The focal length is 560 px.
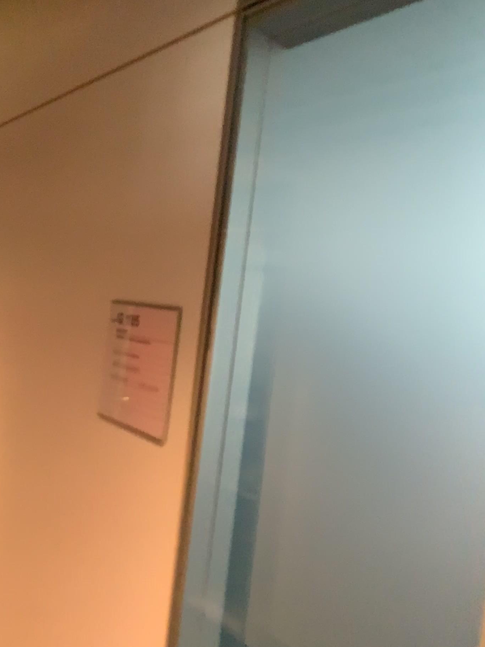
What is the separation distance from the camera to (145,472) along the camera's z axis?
0.91 m

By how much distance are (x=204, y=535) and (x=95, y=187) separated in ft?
2.26

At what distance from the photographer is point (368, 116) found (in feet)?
2.48

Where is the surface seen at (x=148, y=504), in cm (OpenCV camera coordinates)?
(-15, 29, 89)

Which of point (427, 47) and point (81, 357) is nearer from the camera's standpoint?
point (427, 47)

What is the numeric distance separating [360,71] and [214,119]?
22 centimetres

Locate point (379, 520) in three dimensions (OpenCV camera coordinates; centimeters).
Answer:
(17, 24, 70)

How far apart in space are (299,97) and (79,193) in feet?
1.75

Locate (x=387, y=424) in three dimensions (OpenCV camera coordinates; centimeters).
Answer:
(18, 13, 70)

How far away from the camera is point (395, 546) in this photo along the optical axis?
2.24 feet

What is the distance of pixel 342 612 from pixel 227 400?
1.06 feet

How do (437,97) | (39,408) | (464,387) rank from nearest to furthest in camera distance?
(464,387)
(437,97)
(39,408)

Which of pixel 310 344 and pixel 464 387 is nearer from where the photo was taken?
pixel 464 387

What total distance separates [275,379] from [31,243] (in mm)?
792

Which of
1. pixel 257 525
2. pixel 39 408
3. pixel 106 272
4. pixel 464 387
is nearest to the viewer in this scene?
pixel 464 387

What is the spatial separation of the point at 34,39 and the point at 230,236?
989 mm

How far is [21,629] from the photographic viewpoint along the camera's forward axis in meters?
1.22

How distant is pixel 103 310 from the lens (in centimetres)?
105

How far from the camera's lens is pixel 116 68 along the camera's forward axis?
1.09m

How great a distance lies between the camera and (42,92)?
1359mm

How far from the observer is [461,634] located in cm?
61

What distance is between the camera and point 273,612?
0.82m

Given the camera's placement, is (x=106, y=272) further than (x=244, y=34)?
Yes
